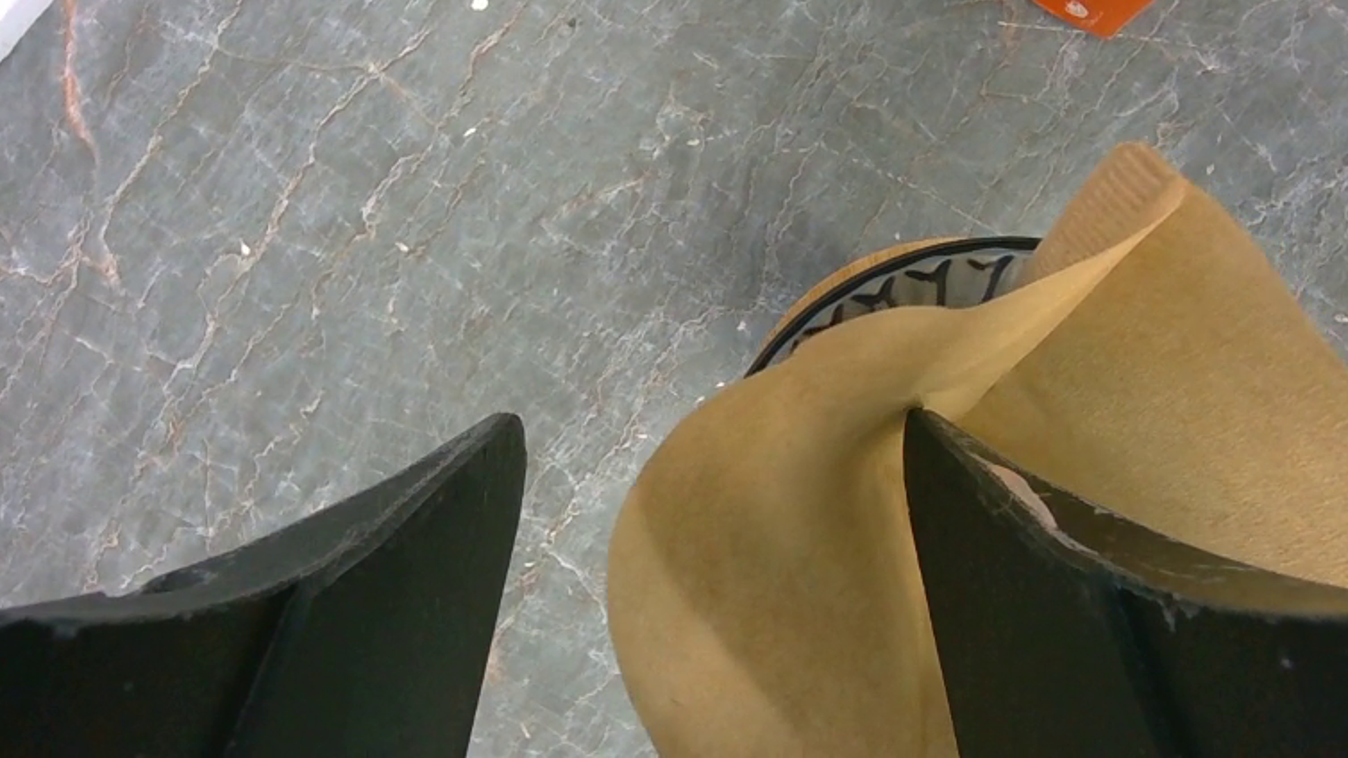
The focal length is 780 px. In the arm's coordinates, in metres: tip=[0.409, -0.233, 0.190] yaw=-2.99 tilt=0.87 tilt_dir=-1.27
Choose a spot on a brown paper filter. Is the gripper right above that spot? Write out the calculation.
Brown paper filter: pixel (1146, 378)
Where the gripper would land: (710, 427)
Gap right in the image ~ 0.078 m
Gap up in the image ~ 0.011 m
Image right, in the arm's axes = (cos(yaw), sin(yaw)) = (cos(-2.99), sin(-2.99)) = (-0.989, -0.151)
Image up, in the arm's axes = (-sin(yaw), cos(yaw)) = (0.151, -0.989)
Move = gap right * image right + gap up * image up = 0.078 * (-0.989, -0.151) + 0.011 * (0.151, -0.989) = (-0.075, -0.023) m
Target = tip + move = (0.409, -0.233) + (-0.075, -0.023) = (0.334, -0.256) m
Distance to move = sqrt((-0.075)**2 + (-0.023)**2) = 0.078 m
Lined up (within 0.02 m)? 0.078 >= 0.02, so no
